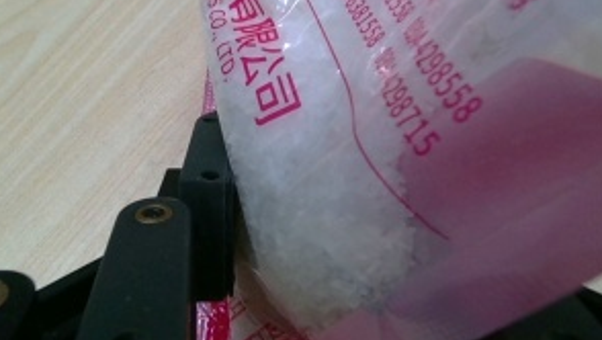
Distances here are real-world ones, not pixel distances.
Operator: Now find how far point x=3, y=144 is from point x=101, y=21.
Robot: 0.062 m.
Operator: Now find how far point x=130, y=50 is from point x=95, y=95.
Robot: 0.023 m.
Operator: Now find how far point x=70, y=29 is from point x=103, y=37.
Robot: 0.016 m.
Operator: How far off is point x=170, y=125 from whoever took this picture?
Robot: 0.150 m.
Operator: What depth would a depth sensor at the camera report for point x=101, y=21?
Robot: 0.172 m.
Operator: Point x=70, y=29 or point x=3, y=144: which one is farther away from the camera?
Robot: Point x=70, y=29.
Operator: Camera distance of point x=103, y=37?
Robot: 0.168 m.
